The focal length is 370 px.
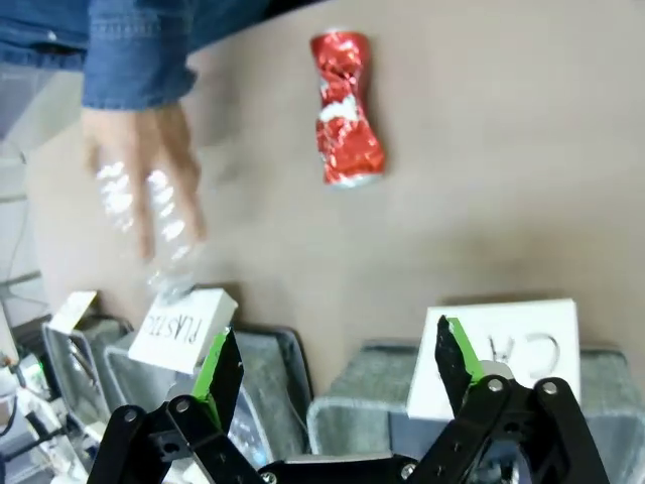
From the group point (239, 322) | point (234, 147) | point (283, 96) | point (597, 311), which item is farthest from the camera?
point (239, 322)

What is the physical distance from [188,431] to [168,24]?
26.3cm

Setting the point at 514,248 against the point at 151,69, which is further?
the point at 514,248

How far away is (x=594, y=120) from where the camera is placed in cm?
22.7

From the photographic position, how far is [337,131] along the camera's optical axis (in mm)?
285

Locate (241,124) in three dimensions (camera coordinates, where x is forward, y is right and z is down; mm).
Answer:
(378, -87, -134)

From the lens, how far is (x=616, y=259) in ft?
0.787

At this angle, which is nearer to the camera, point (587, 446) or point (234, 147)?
point (587, 446)

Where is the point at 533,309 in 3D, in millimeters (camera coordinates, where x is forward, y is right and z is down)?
(254, 166, 48)

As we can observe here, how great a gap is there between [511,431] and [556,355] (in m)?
0.176

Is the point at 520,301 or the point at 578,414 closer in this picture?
the point at 578,414

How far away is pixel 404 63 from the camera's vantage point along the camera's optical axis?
290 millimetres

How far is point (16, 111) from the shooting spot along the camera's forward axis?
246.1 cm

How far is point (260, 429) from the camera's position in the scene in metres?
0.323

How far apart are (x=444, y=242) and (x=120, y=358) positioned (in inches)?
18.24

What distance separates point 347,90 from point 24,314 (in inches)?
90.11

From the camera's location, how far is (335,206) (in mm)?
350

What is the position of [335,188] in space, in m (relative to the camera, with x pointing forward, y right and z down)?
(0.346, 0.012, -0.057)

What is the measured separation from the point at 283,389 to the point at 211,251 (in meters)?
0.186

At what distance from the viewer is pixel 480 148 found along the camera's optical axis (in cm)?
27.8

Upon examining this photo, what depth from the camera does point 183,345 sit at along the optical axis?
0.371 meters

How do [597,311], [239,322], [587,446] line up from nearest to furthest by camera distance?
[587,446], [597,311], [239,322]

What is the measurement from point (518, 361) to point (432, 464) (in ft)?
0.676
